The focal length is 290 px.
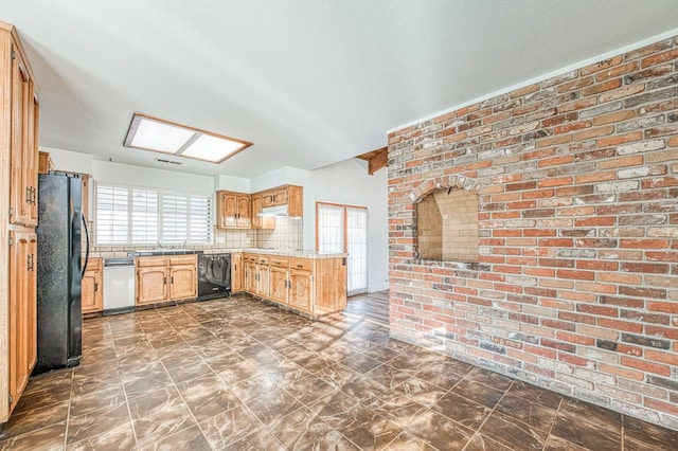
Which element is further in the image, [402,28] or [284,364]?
[284,364]

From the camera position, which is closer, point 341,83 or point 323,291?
point 341,83

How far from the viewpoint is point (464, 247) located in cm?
307

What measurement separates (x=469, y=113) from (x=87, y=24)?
2.97 meters

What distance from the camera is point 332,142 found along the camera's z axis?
3889 millimetres

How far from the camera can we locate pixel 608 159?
2.04 metres

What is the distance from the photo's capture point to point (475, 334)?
8.70 feet

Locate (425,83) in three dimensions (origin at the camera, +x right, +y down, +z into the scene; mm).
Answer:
(729, -1203, 2445)

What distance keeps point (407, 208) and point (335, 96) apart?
141 cm

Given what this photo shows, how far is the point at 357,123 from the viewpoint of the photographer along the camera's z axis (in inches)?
129

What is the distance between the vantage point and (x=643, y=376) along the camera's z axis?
1.88 m

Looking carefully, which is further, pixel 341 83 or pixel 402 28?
pixel 341 83

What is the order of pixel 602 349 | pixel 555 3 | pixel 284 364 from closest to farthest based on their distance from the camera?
1. pixel 555 3
2. pixel 602 349
3. pixel 284 364

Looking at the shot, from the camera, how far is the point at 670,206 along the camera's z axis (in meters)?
1.83

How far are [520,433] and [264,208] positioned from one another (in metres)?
5.07

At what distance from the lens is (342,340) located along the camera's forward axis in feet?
10.8

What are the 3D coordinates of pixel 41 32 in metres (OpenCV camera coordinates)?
(-1.87, -1.22, 1.83)

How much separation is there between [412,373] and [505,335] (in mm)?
860

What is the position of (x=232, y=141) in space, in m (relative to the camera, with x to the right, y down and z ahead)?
(-1.41, -1.11, 3.83)

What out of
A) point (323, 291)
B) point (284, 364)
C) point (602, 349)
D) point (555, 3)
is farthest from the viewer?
point (323, 291)

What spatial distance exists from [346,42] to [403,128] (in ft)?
5.16

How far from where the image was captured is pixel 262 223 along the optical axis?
6145 mm

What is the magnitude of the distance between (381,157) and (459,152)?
3.00 m
